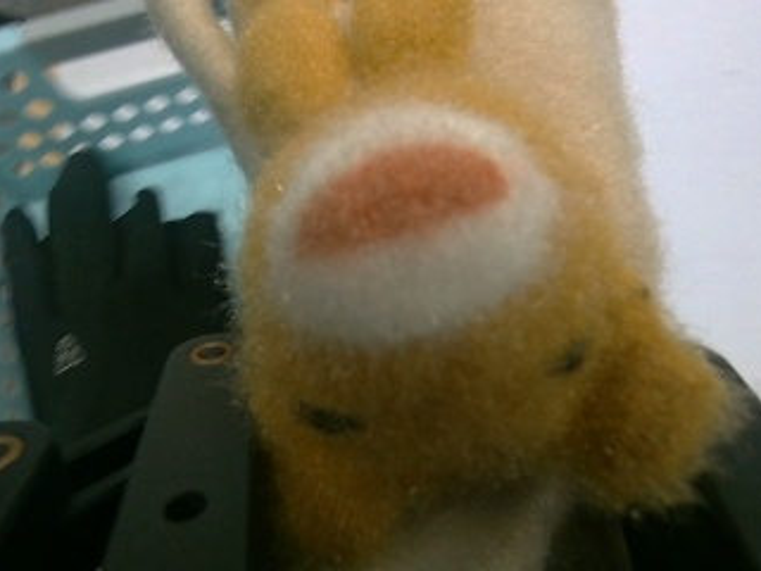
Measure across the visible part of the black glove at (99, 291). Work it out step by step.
True size ≈ 8.8 cm
Endpoints: (16, 310), (223, 264)
Size in pixels = √((223 − 16)² + (310 − 264)²) = 212 px
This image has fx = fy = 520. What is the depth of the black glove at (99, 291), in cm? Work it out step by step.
Distance from the camera = focal length × true size / size in pixels = 520 × 8.8 / 212 = 21.6 cm
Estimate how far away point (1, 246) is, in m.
0.23
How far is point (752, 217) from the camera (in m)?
0.25
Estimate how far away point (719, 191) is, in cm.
25.5
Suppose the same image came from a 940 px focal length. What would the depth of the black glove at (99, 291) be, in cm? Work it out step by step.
Distance from the camera = focal length × true size / size in pixels = 940 × 8.8 / 212 = 39.0 cm
